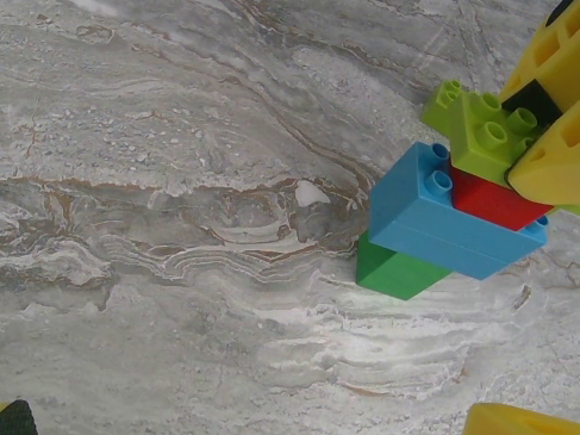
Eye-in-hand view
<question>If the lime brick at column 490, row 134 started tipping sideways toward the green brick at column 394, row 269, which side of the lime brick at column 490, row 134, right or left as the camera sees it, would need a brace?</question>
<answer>left</answer>
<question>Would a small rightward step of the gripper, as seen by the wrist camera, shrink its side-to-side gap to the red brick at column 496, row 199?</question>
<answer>yes</answer>
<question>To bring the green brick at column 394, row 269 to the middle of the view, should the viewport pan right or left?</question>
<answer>right</answer>
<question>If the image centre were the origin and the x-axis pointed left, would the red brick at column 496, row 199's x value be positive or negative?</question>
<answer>negative</answer>
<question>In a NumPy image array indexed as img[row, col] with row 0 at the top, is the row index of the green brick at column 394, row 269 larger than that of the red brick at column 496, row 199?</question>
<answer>yes</answer>
